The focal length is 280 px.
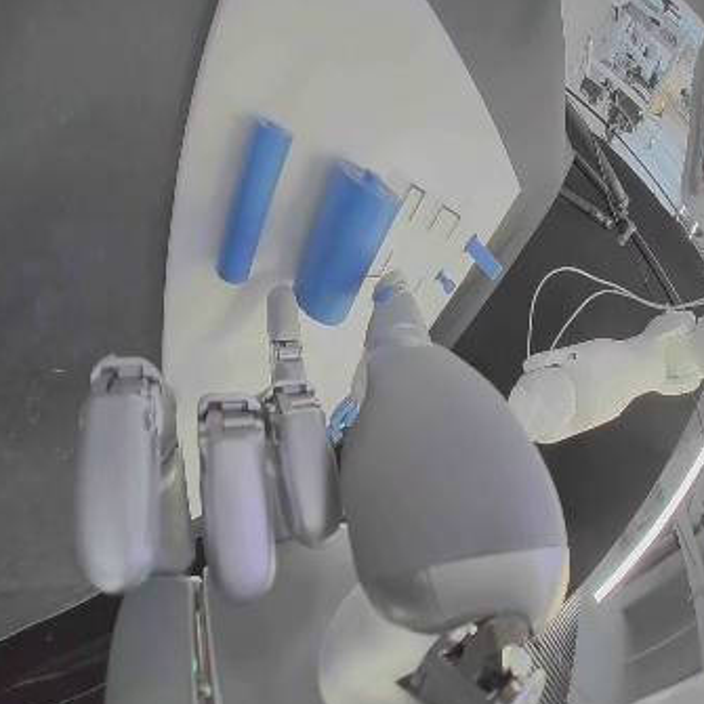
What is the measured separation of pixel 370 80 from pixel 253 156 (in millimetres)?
61

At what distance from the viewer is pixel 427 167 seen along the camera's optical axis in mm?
166

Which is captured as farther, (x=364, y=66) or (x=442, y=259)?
(x=442, y=259)

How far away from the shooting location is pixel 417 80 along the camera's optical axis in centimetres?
11.5

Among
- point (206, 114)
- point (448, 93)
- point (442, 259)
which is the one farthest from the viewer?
point (442, 259)

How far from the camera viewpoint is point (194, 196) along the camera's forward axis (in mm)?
87

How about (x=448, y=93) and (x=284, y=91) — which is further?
(x=448, y=93)

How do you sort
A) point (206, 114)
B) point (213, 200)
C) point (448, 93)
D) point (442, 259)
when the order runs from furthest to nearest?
1. point (442, 259)
2. point (448, 93)
3. point (213, 200)
4. point (206, 114)

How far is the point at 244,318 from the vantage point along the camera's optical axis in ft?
0.48

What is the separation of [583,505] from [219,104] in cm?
121.8

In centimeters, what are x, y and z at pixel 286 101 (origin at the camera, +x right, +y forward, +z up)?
(-2.3, 8.7, 7.3)

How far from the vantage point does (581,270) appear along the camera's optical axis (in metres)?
0.58

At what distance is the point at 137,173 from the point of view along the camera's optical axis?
0.07m

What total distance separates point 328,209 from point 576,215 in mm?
781

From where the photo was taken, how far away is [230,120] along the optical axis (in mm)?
79

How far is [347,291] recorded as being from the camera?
135 millimetres

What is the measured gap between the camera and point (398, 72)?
0.11 meters

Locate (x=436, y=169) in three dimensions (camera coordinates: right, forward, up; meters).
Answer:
(0.057, 0.173, 0.100)

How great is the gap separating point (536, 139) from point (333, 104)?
0.31 metres

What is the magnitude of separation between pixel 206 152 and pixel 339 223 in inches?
2.28

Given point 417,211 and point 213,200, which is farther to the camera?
point 417,211

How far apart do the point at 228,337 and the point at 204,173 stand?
76mm

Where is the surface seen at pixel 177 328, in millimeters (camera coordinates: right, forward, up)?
(-81, 117, 9)
